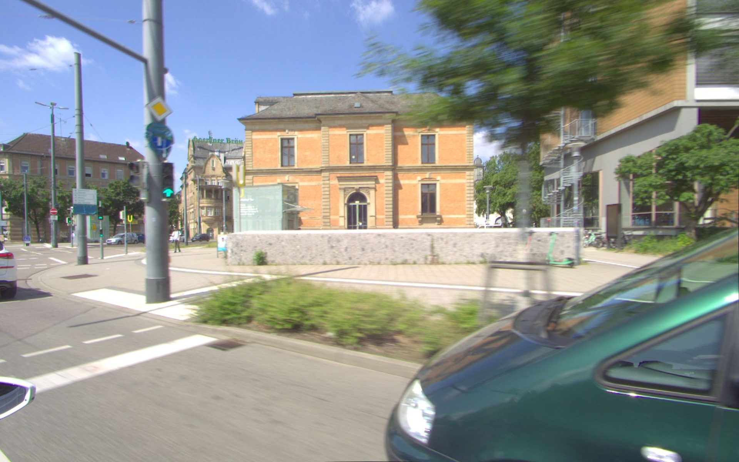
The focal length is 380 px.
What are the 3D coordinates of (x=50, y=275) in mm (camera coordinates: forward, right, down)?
(14553, -12289, 1395)

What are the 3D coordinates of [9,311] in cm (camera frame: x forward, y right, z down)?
(783, -747, 147)

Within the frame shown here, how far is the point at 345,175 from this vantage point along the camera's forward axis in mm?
32363

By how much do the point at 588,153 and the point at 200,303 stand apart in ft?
103

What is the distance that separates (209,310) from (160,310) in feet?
7.00

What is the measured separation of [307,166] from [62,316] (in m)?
26.9

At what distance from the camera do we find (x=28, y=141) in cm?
7068

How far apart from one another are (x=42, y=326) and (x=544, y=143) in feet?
27.6

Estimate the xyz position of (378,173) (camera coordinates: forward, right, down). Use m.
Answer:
(32.12, 0.69, -5.26)

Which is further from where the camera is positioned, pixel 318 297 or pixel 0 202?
pixel 0 202

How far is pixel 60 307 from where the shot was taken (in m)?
8.43

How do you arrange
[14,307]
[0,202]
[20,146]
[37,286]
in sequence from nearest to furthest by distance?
1. [14,307]
2. [37,286]
3. [0,202]
4. [20,146]

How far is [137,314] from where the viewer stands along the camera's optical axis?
7.63 meters

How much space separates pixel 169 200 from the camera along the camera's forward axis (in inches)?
342

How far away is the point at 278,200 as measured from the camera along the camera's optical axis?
79.2 ft

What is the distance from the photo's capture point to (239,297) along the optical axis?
21.8 ft

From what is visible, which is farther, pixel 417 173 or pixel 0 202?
pixel 0 202

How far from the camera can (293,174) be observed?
109ft

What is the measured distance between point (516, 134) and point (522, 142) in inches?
10.4

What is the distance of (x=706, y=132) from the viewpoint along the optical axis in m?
17.1

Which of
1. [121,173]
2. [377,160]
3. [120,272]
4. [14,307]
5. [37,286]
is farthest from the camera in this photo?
[121,173]

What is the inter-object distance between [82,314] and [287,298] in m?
4.85

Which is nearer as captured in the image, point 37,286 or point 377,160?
point 37,286
